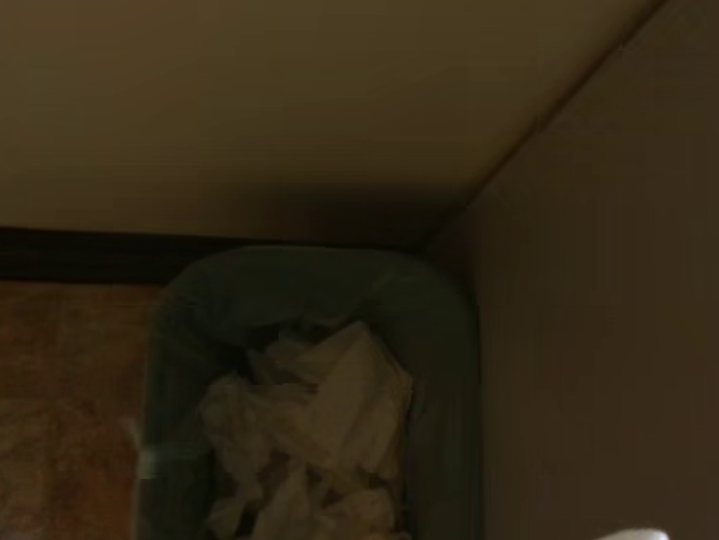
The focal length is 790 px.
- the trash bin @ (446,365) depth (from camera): 66.9 centimeters
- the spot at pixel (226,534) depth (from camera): 80.3 centimeters
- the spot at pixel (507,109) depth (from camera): 50.0 centimeters
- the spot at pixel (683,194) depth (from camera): 35.9 centimeters
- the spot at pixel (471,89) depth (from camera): 47.5 centimeters
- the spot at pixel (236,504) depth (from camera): 79.7 centimeters
